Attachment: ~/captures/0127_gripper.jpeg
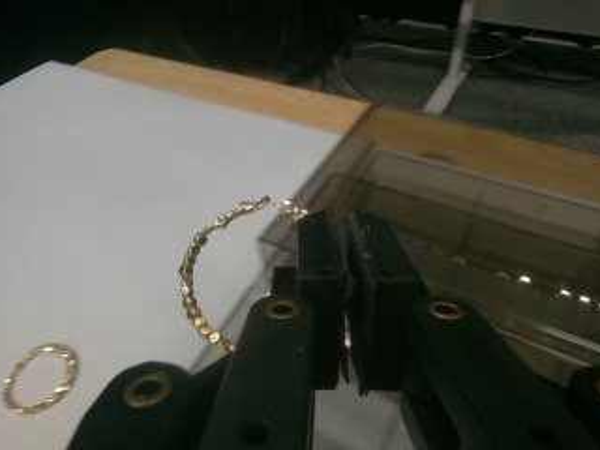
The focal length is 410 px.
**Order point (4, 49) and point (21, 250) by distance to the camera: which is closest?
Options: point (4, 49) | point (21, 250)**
point (21, 250)

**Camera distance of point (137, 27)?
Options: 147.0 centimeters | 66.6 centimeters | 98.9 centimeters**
147.0 centimeters

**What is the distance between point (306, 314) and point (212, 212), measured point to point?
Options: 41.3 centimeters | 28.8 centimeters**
28.8 centimeters

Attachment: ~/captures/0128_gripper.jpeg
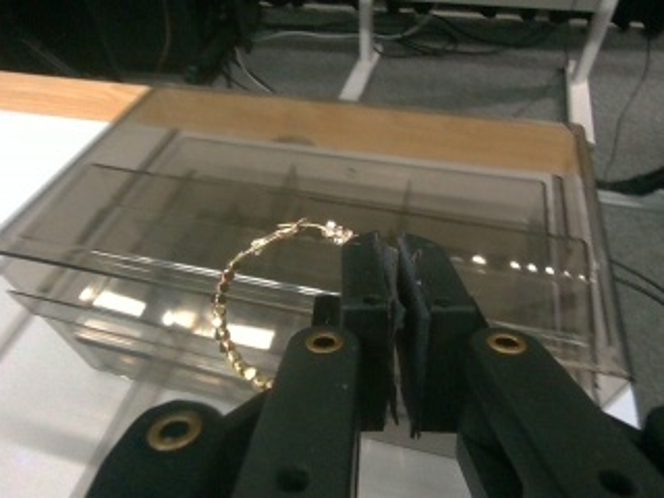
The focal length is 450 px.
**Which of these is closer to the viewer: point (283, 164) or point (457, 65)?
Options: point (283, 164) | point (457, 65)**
point (283, 164)

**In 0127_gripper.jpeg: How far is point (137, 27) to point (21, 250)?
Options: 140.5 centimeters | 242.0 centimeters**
140.5 centimeters

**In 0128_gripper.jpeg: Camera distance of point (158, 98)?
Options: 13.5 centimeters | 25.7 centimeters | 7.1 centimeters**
25.7 centimeters

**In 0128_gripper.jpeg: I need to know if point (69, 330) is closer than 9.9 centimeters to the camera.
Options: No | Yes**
No

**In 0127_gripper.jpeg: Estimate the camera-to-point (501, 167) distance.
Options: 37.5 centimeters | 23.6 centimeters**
37.5 centimeters

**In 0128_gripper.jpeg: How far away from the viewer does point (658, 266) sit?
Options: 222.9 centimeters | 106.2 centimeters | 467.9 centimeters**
106.2 centimeters

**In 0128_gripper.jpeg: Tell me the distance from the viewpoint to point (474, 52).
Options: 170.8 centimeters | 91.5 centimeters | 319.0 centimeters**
170.8 centimeters

